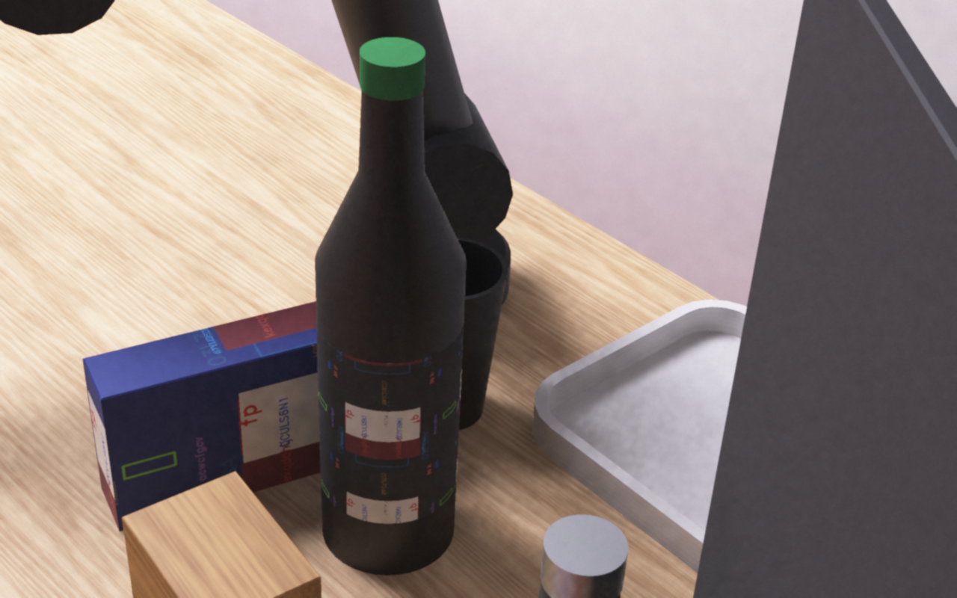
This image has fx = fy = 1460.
Q: How far into the scene is the box @ column 207, row 409, counting from the camera (inches)?
A: 31.9
Q: How far is the point at column 863, row 585 from me, looking through this camera (inches)?
A: 15.3
Q: How far does the camera sit from the point at column 420, row 548 (inches)?
A: 31.8
Q: The point at column 626, row 303 or the point at column 381, row 193, which one's closer?
A: point at column 381, row 193
Q: Which of these is closer to the viewer: the point at column 140, row 489 or the point at column 351, row 285?
A: point at column 351, row 285
Q: Okay, the point at column 655, row 463 versus the bottle @ column 389, row 336: which one's closer to the camera?
A: bottle @ column 389, row 336
Q: How long would a straight line from the bottle @ column 389, row 336 to the box @ column 207, row 409 be (inches)?
A: 5.9
